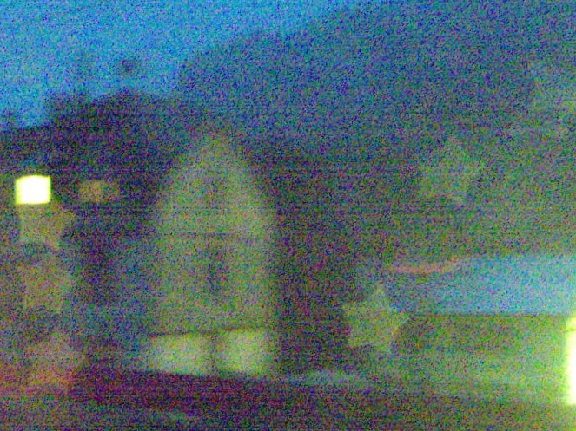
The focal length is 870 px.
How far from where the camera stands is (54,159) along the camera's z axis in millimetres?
32008

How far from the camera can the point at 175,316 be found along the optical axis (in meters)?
28.7

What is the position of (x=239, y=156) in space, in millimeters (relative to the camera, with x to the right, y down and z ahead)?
(-1807, -2118, 32385)

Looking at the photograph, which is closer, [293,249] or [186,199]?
[186,199]

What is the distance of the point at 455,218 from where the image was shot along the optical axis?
3617cm

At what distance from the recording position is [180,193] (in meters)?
29.3

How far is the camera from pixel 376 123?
37449mm

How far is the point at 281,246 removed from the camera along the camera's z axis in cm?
3479

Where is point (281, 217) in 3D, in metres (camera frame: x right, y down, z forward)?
(-0.29, 0.06, 34.76)

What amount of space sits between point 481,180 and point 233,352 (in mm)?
12224

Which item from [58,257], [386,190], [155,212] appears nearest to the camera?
[155,212]

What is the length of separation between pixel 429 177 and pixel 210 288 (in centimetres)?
1050

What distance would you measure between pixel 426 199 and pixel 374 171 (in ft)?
9.01

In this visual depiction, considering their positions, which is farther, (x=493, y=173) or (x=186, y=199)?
(x=493, y=173)

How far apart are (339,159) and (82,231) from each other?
13827 mm

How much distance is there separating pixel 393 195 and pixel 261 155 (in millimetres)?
5327

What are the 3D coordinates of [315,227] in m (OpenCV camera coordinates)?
(0.99, 0.46, 34.90)

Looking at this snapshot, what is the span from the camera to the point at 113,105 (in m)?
29.2

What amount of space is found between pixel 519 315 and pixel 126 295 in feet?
71.8

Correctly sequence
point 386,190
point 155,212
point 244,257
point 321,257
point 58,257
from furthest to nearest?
point 386,190, point 321,257, point 244,257, point 58,257, point 155,212

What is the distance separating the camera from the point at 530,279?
4592 centimetres

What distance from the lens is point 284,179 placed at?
3551cm

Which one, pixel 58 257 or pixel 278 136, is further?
pixel 278 136
